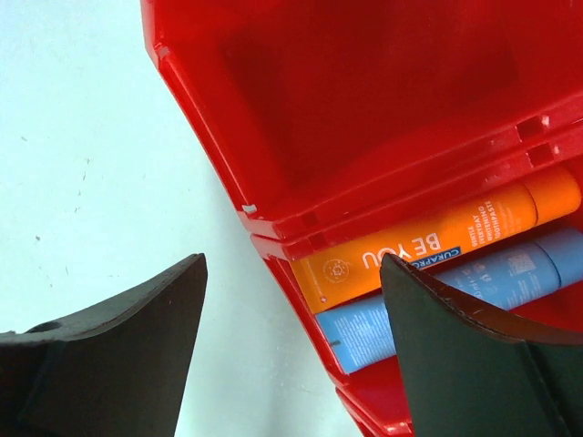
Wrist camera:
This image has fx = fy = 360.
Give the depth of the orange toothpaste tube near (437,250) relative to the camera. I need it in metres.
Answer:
0.185 metres, roughly.
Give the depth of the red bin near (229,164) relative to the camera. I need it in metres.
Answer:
0.194 metres, roughly.
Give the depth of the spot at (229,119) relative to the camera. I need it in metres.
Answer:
0.201 metres, roughly.
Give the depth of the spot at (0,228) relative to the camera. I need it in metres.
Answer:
0.315 metres, roughly.
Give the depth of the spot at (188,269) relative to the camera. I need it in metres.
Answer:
0.125 metres, roughly.
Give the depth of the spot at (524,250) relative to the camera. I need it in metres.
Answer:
0.191 metres, roughly.
